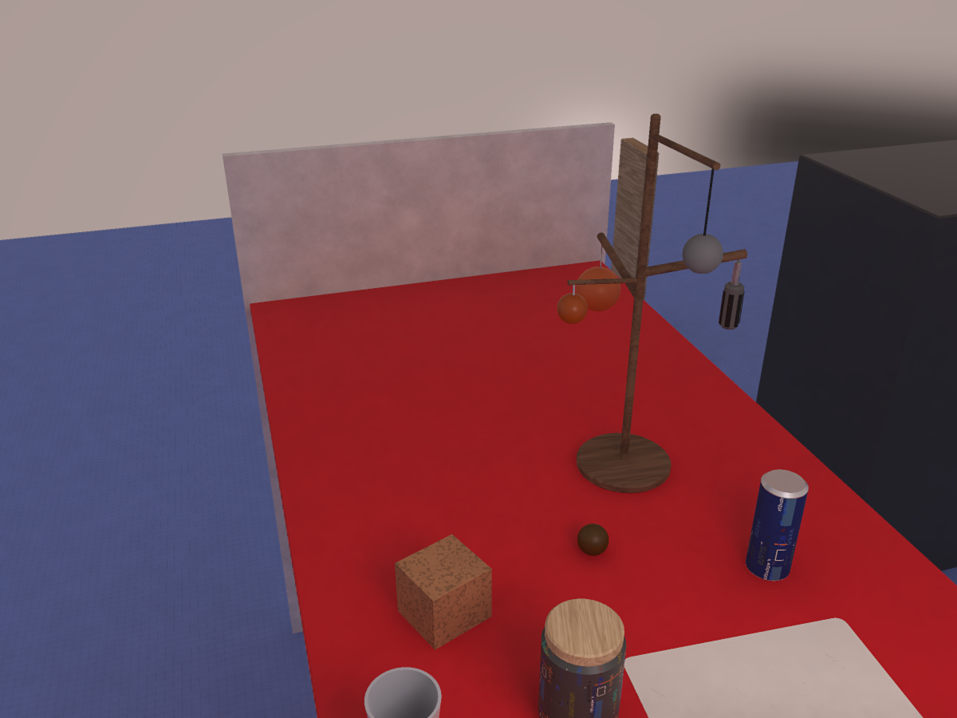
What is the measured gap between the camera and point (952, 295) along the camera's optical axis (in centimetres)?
191.0

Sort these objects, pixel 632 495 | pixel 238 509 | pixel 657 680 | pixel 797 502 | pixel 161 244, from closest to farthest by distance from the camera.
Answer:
1. pixel 657 680
2. pixel 797 502
3. pixel 632 495
4. pixel 238 509
5. pixel 161 244

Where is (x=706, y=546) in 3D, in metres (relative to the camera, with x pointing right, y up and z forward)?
(0.293, -0.239, 1.119)

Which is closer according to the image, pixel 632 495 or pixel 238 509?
pixel 632 495

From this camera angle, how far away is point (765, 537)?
1033 mm

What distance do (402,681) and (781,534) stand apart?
0.478 metres

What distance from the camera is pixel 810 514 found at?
1.172 m

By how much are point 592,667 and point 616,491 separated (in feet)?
1.384

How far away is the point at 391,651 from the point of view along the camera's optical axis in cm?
96.9

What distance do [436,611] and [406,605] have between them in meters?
0.064

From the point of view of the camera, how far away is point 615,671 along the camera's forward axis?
82.3cm

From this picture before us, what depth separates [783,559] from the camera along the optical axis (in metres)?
1.042

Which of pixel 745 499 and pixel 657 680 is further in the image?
pixel 745 499

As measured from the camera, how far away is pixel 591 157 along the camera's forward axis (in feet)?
5.991

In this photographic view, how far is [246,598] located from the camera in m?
2.306

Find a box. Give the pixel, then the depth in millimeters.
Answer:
(443, 590), 946 millimeters

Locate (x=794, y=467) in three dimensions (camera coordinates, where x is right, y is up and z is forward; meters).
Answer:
(0.459, -0.157, 1.267)

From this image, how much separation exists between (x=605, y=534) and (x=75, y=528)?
2.005 metres

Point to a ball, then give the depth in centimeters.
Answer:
[592, 539], 108.1 centimeters
